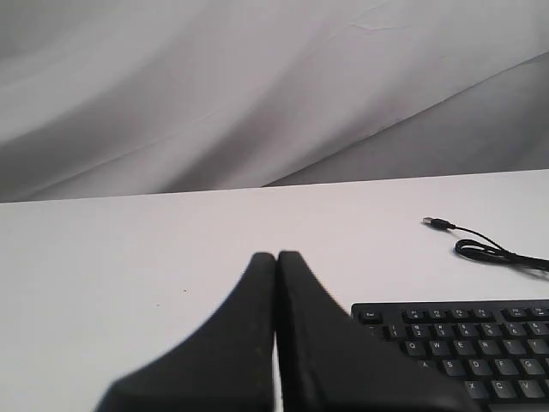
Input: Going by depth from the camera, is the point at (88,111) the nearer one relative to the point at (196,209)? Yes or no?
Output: no
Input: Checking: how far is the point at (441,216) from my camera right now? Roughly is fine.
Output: around 21 in
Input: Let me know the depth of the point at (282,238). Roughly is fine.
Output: around 21 in
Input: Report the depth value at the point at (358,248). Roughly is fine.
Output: around 19 in
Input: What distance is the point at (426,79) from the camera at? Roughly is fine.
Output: around 29 in
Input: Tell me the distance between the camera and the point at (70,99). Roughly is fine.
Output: around 27 in
